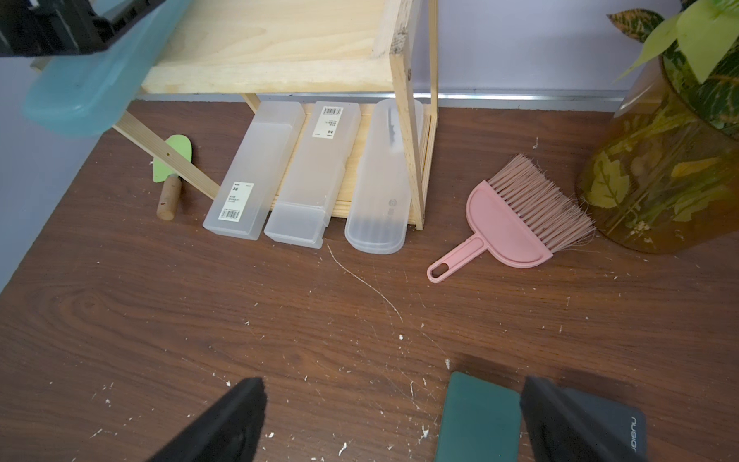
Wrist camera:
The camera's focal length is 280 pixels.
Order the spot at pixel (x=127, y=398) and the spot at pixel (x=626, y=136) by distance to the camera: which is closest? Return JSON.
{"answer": "spot at pixel (x=626, y=136)"}

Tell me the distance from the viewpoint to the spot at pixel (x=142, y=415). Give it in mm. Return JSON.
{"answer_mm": 358}

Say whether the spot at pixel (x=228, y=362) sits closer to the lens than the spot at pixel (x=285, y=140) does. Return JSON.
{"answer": true}

